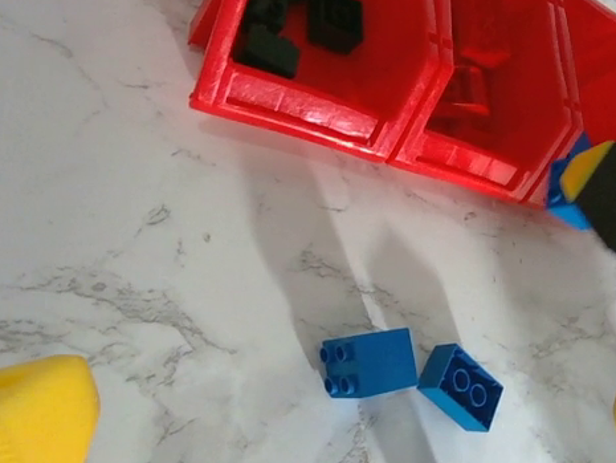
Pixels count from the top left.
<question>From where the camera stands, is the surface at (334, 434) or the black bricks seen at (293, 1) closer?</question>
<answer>In the depth comparison of the surface at (334, 434) and the black bricks seen at (293, 1), the closer one is the surface at (334, 434).</answer>
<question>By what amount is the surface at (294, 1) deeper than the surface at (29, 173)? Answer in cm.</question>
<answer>Relative to the camera, the surface at (294, 1) is deeper than the surface at (29, 173) by 8.5 cm.</answer>
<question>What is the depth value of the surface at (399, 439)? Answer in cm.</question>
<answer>The estimated depth of the surface at (399, 439) from the camera is 30.1 cm.</answer>
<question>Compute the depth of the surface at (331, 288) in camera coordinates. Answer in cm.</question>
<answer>The depth of the surface at (331, 288) is 30.5 cm.</answer>
